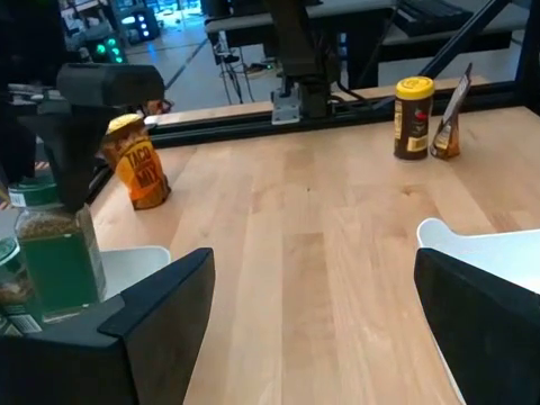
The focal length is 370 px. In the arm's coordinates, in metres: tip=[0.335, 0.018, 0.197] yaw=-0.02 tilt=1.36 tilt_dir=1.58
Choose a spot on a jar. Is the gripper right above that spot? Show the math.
Jar: at (59, 241)
Going straight down, the gripper lands: below the picture
Error right in the picture ≈ -0.174 m
Error up in the picture ≈ 0.118 m
Picture right, in the arm's axes = (cos(yaw), sin(yaw)) = (cos(-0.02), sin(-0.02)) = (1.000, -0.020)
Picture up, in the arm's axes = (-sin(yaw), cos(yaw)) = (0.020, 1.000)
Move = error right × picture right + error up × picture up = -0.174 × (1.000, -0.020) + 0.118 × (0.020, 1.000) = (-0.172, 0.121) m
Target = tip + move = (0.335, 0.018) + (-0.172, 0.121) = (0.163, 0.139) m
Distance to move = √((-0.172)² + 0.121²) = 0.210 m
Lined up (within 0.02 m)? 0.210 ≥ 0.02, so no
